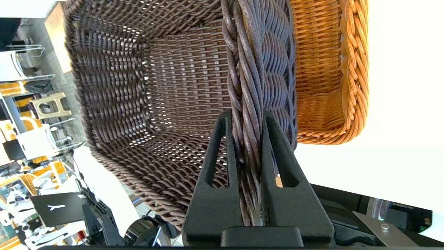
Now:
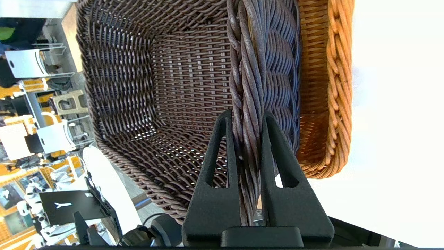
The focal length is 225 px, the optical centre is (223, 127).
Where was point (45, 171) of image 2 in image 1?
[27, 178]
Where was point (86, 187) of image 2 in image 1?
[78, 189]
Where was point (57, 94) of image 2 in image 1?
[36, 97]
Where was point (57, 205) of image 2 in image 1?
[50, 208]
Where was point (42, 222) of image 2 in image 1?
[26, 231]
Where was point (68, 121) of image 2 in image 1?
[49, 125]
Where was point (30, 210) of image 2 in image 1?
[12, 220]
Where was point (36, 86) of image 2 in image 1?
[13, 90]
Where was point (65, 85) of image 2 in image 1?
[45, 88]
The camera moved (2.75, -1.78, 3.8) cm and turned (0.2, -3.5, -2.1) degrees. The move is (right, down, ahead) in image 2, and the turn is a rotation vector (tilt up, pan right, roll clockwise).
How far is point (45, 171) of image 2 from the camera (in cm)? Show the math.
Same point in image 1: (27, 178)
Lens distortion: small
Without the rotation = (27, 178) rotated by (-0.2, 3.5, 2.1) degrees = (48, 170)
Disparity in x = 48 − 45 = 3 px, too small to triangulate
Depth by eye ≈ 456.5 cm
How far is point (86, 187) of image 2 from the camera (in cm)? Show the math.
Same point in image 1: (78, 189)
Lens distortion: small
Without the rotation = (78, 189) rotated by (-0.2, 3.5, 2.1) degrees = (95, 183)
Disparity in x = 95 − 86 = 9 px, too small to triangulate
Depth by eye ≈ 140.2 cm
